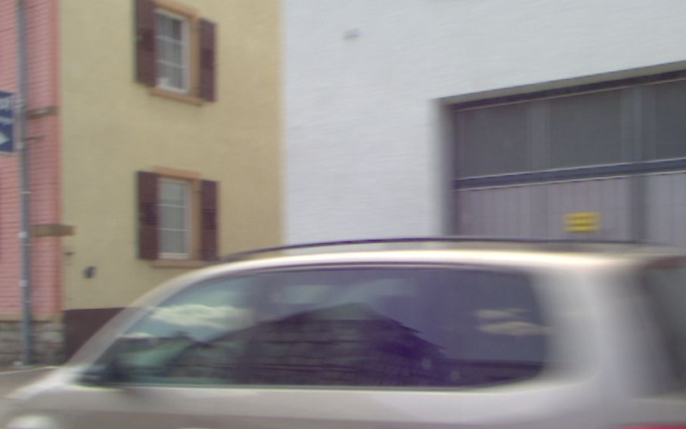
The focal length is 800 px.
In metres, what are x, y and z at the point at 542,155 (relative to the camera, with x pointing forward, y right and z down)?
(8.82, 2.22, -0.62)

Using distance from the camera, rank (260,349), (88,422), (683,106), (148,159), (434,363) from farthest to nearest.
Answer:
(148,159)
(683,106)
(88,422)
(260,349)
(434,363)

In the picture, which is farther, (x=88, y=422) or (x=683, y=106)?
(x=683, y=106)

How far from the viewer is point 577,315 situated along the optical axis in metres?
2.69

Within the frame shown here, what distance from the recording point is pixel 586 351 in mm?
2619

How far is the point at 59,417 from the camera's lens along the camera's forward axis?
13.7ft

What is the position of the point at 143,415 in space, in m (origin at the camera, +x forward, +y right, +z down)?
(3.83, -0.95, 0.93)

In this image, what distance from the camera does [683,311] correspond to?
2.97 metres

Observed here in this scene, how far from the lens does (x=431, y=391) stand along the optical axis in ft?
9.81

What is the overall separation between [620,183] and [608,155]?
33 cm

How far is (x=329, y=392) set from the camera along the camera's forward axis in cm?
327

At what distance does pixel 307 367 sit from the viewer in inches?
143

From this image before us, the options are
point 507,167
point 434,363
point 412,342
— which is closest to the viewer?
point 434,363

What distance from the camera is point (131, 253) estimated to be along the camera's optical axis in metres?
14.7

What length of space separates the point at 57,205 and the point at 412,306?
34.3 ft

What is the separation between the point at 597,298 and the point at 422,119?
6821 mm

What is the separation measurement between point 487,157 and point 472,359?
21.0ft

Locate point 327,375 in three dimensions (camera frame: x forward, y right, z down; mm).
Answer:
(3636, -67, 709)

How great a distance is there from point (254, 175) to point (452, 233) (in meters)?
8.59

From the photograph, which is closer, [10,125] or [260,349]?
[260,349]

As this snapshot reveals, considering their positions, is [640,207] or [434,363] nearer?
[434,363]

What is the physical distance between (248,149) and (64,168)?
176 inches

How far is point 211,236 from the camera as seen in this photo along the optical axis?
16.2 meters
